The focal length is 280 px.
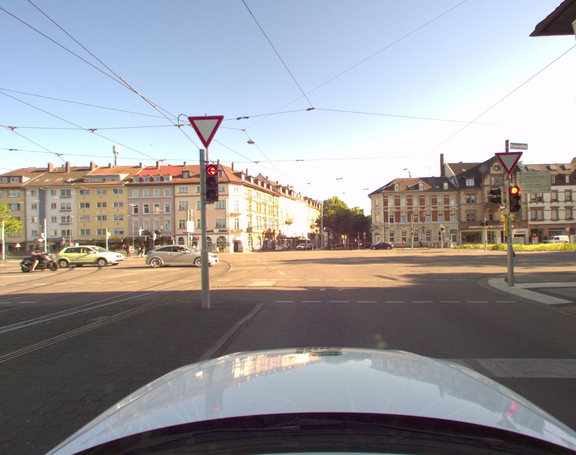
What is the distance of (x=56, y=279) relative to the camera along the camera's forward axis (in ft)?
44.5

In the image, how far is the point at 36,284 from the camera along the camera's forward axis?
1207 centimetres

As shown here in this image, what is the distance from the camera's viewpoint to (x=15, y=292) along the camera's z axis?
9.99 m

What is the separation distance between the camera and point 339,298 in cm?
724

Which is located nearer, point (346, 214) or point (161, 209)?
point (161, 209)

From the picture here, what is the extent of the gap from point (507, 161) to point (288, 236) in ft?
237

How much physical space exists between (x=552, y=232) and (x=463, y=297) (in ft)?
217

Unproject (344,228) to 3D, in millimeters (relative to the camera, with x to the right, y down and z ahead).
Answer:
(15293, 272, 73553)

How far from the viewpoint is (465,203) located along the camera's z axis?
54.2 m

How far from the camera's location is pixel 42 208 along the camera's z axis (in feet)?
210

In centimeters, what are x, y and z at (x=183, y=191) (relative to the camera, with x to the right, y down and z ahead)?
(-2117, -717, 6122)

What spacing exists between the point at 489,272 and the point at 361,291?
24.4ft

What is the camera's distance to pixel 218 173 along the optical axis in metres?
6.60

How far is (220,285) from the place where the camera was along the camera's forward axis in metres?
9.65

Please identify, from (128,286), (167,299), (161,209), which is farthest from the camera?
(161,209)

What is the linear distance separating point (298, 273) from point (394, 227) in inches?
1875

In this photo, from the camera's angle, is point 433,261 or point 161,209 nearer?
point 433,261

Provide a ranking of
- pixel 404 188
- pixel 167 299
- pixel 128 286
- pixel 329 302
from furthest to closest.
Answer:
1. pixel 404 188
2. pixel 128 286
3. pixel 167 299
4. pixel 329 302

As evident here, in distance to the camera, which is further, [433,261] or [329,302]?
[433,261]

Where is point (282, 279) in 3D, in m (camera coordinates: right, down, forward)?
(-0.17, 1.96, 10.83)

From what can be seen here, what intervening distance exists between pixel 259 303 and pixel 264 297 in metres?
0.70

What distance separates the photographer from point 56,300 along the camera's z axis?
8002 millimetres

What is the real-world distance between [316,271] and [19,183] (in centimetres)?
7826
